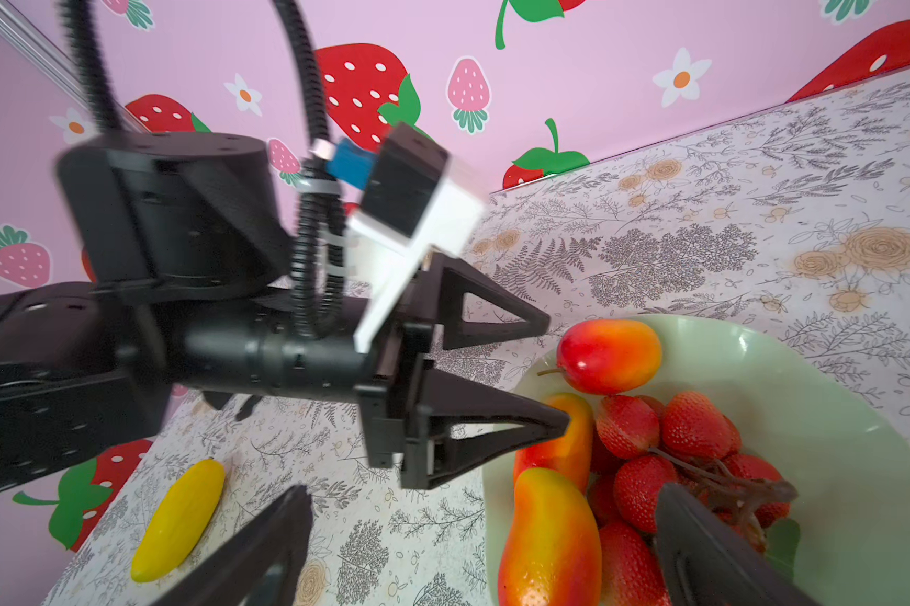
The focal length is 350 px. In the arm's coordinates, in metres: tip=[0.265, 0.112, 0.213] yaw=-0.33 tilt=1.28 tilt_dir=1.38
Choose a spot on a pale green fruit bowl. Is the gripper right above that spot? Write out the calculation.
Pale green fruit bowl: at (857, 434)
Where the gripper would land: (579, 579)
Gap right in the picture: about 0.146 m
Gap up in the picture: about 0.050 m
Picture right, in the arm's axes = (cos(yaw), sin(yaw)) = (cos(-0.33), sin(-0.33)) = (0.946, -0.324)
Picture up, in the arm's axes = (-sin(yaw), cos(yaw)) = (0.324, 0.946)
Move = gap right * picture right + gap up * picture up = 0.146 * (0.946, -0.324) + 0.050 * (0.324, 0.946) = (0.154, 0.000) m
New position = tip + move = (0.265, 0.112) + (0.154, 0.000) = (0.419, 0.112) m
Distance to move = sqrt(0.154^2 + 0.000^2) = 0.154 m
Lined up (within 0.02 m)? 0.154 >= 0.02, so no
